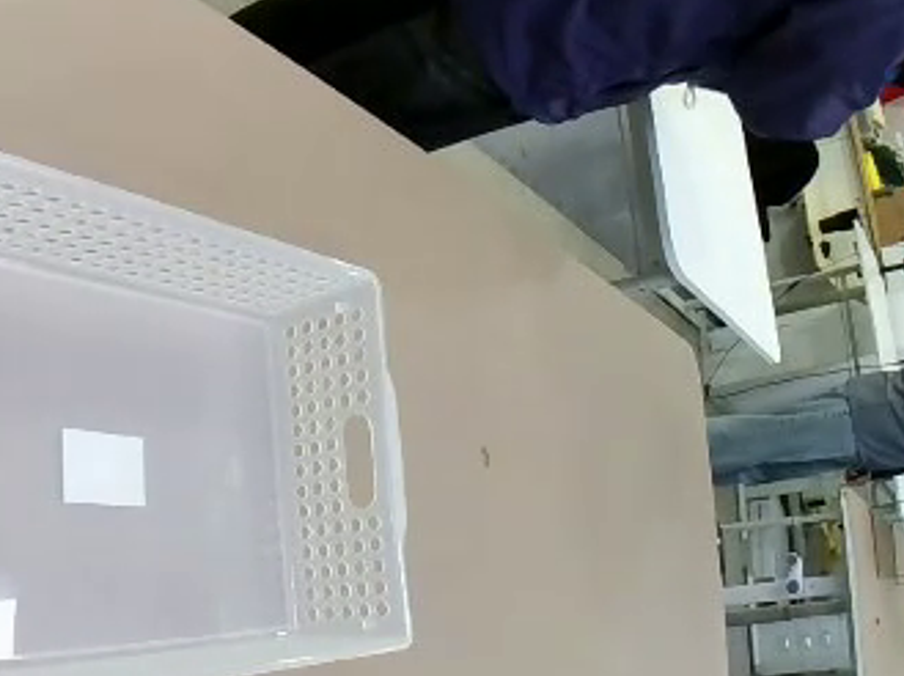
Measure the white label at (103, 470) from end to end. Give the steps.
Physical span ≈ 3.5 cm
Edges: (103, 432), (103, 504)
Span in the image = 504 - 432 = 72 px
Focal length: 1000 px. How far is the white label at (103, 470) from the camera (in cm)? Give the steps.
Depth = focal length · physical span / span in the image = 1000 · 3.5 / 72 = 48.6 cm
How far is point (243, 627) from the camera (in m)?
0.523
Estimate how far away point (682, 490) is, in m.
1.153
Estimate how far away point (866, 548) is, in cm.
267.4
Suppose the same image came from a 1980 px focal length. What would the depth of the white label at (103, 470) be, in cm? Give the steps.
Depth = focal length · physical span / span in the image = 1980 · 3.5 / 72 = 96.2 cm
